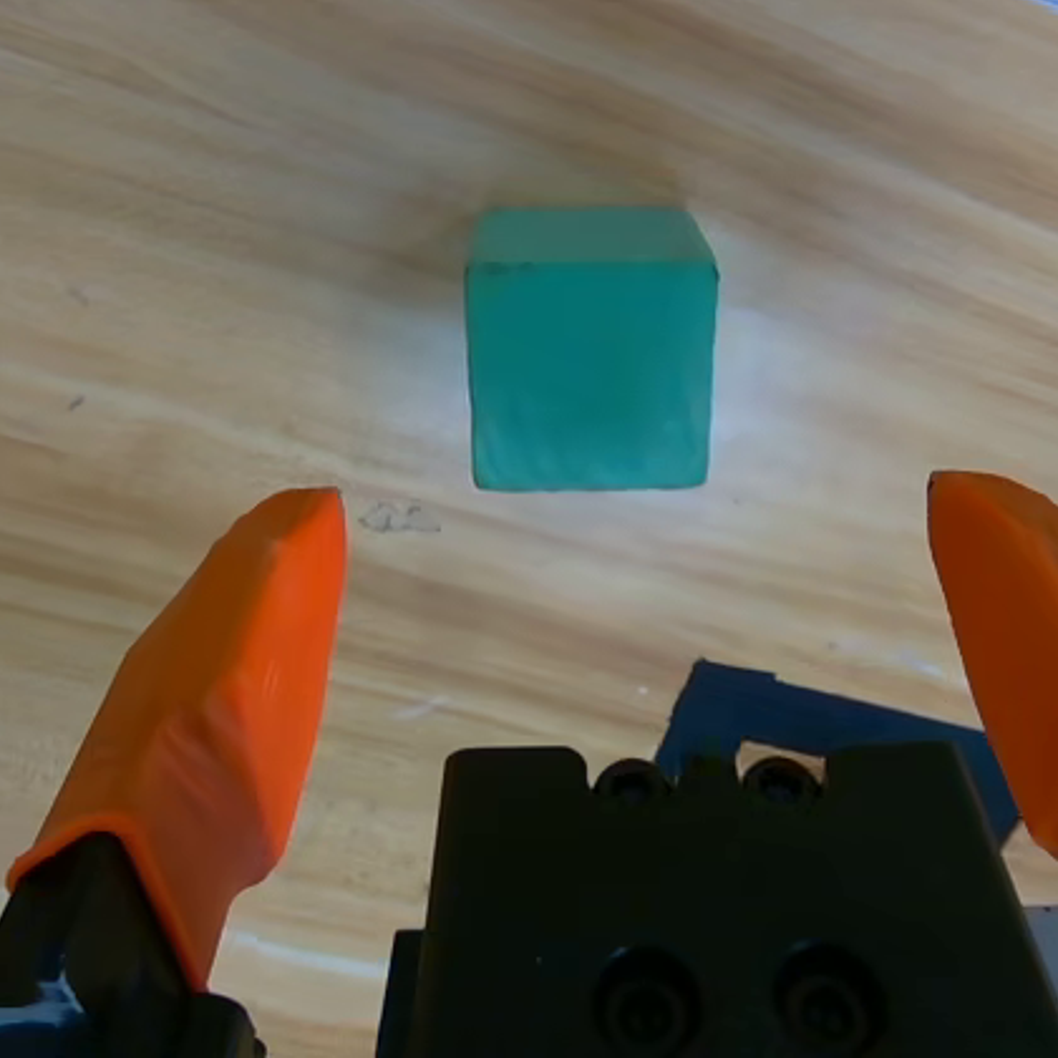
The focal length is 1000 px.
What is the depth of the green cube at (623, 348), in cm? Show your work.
Actual size ≈ 3.9 cm
Edge pixels: (469, 348), (711, 348)
Size in pixels = 711 − 469 = 242 px
Distance = focal length × actual size / size in pixels = 1000 × 3.9 / 242 = 16.1 cm
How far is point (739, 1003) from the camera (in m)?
0.062
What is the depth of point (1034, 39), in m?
0.178
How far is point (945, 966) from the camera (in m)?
0.064
